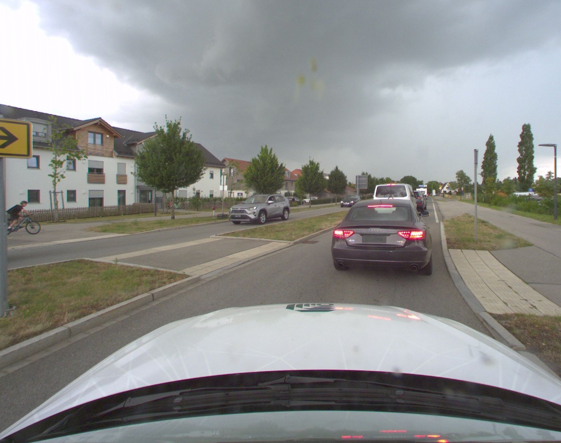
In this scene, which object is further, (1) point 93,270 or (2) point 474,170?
(2) point 474,170

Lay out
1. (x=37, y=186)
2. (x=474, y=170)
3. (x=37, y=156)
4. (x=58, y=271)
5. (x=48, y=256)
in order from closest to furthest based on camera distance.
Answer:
(x=37, y=156), (x=58, y=271), (x=474, y=170), (x=48, y=256), (x=37, y=186)

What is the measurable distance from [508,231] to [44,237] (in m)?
18.2

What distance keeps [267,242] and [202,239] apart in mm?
2760

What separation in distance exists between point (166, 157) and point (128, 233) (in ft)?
25.2

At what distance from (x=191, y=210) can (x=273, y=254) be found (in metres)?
28.1

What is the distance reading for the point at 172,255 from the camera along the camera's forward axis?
7.79m

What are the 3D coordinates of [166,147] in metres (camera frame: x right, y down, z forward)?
(-7.44, -4.84, 19.49)

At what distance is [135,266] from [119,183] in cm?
2987

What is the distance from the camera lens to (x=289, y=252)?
7979 mm

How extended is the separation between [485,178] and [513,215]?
58347 mm

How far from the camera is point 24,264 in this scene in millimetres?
7376

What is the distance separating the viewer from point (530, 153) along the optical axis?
59.2m

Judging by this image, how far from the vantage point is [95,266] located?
6622 mm

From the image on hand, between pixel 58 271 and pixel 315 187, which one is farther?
pixel 315 187

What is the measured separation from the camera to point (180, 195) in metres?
39.6

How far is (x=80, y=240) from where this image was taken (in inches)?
464

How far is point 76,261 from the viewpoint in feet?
23.6

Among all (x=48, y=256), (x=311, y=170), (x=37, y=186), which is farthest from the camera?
(x=311, y=170)

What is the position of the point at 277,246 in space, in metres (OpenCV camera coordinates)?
(-0.05, 0.71, 8.88)

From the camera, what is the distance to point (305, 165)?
4102cm

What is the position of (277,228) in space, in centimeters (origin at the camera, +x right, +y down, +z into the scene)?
(-9, 28, 1234)

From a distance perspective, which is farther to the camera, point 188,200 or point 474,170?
point 188,200
